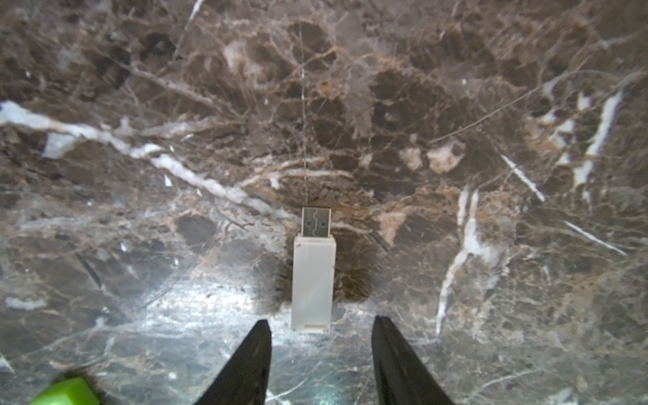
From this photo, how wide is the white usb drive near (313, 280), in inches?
0.7 inches

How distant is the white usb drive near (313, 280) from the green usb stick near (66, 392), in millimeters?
119 millimeters

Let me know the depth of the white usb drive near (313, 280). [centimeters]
9.7 centimeters

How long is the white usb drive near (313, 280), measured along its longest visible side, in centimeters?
5.3 centimeters

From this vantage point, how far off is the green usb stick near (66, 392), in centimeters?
10.0 centimeters

